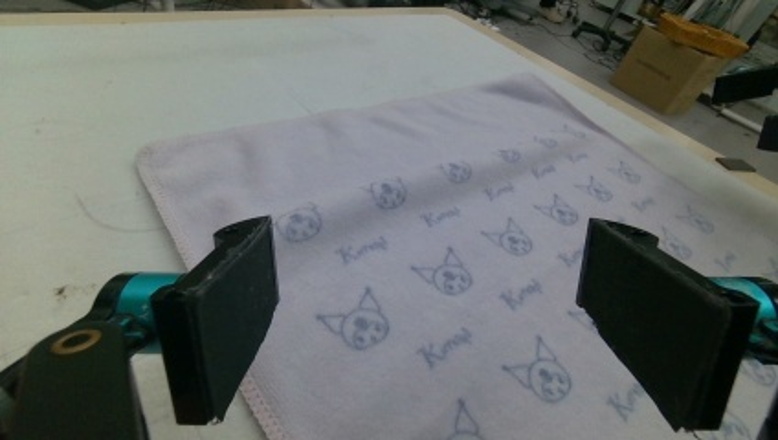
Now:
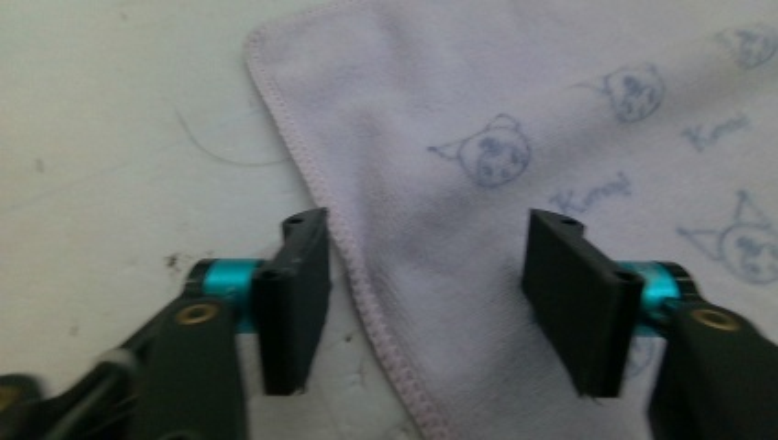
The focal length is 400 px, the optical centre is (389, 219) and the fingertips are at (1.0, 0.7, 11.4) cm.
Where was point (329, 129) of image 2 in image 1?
[194, 209]
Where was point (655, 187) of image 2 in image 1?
[402, 245]
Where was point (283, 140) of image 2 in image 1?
[159, 214]
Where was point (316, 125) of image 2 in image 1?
[185, 206]
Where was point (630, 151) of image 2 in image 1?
[388, 225]
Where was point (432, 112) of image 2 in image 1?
[266, 201]
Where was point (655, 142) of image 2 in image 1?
[404, 220]
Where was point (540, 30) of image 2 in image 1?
[344, 157]
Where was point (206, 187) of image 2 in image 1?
[94, 244]
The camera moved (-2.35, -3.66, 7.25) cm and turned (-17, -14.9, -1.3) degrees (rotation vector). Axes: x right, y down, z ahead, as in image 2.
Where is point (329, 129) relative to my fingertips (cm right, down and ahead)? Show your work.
Same point in image 1: (194, 209)
Lens distortion: small
With the camera's turn undone = (194, 209) rotated by (17, 14.9, 1.3) degrees = (306, 88)
Disparity in y = 88 - 129 = -41 px
Pixels from centre = 88 - 219 = -131 px
Depth = (focal length × move down - pixels from centre × move ahead) / disparity = (400 × (-3.66) - (-131) × 7.25) / (-41) = (-1464 - (-949.75)) / (-41) = -514.25 / (-41) = 12.5 cm
Right of the camera = (x - centre x) × depth / focal length = (329 - 389) × 12.5 / 400 = -1.9 cm
Down from the camera = (y - centre y) × depth / focal length = (129 - 219) × 12.5 / 400 = -2.8 cm
From the fingertips = (right, down, depth) - fingertips = (-1.9, -2.8, 12.5) - (1.0, 0.7, 11.4) = (-2.9, -3.5, 1.1) cm
Between the fingers? no
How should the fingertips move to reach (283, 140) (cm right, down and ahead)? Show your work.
Same point in image 1: (159, 214)
Lens distortion: small
With the camera's turn undone = (159, 214) rotated by (17, 14.9, 1.3) degrees = (276, 94)
Disparity in y = 94 - 140 = -46 px
Pixels from centre = 94 - 219 = -125 px
Depth = (focal length × move down - pixels from centre × move ahead) / disparity = (400 × (-3.66) - (-125) × 7.25) / (-46) = (-1464 - (-906.25)) / (-46) = -557.75 / (-46) = 12.1 cm
Right of the camera = (x - centre x) × depth / focal length = (283 - 389) × 12.1 / 400 = -3.2 cm
Down from the camera = (y - centre y) × depth / focal length = (140 - 219) × 12.1 / 400 = -2.4 cm
From the fingertips = (right, down, depth) - fingertips = (-3.2, -2.4, 12.1) - (1.0, 0.7, 11.4) = (-4.2, -3.1, 0.7) cm
Between the fingers? no
